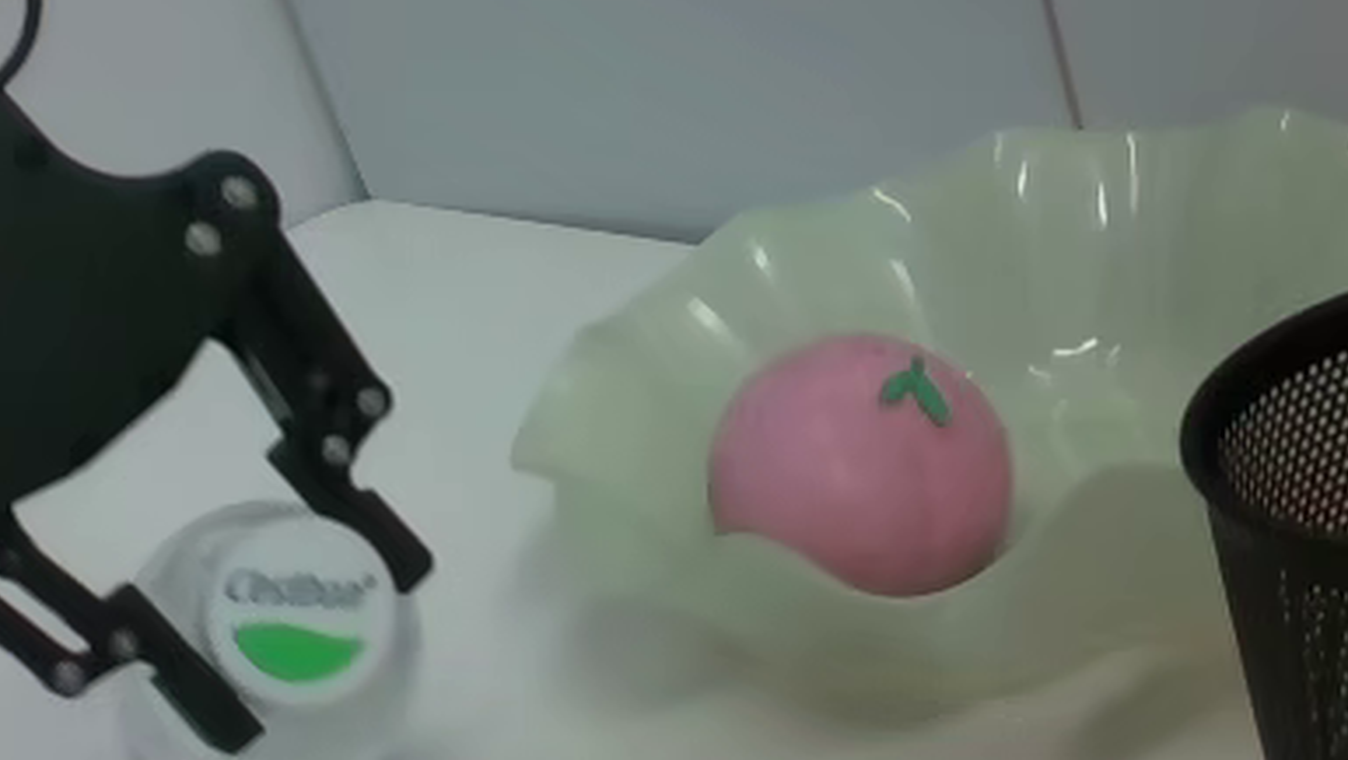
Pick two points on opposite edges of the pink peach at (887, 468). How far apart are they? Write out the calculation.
Actual span ≈ 6.4 cm
Endpoints: (733, 402), (1006, 520)
Apparent span = √((1006 − 733)² + (520 − 402)²) = 297 px
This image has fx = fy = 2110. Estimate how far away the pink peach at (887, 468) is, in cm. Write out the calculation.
Distance = focal length × actual span / apparent span = 2110 × 6.4 / 297 = 45.5 cm
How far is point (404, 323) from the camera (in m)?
0.766
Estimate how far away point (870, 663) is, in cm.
43.5
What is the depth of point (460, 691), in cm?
51.7
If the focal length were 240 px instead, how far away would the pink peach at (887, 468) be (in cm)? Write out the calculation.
Distance = focal length × actual span / apparent span = 240 × 6.4 / 297 = 5.2 cm
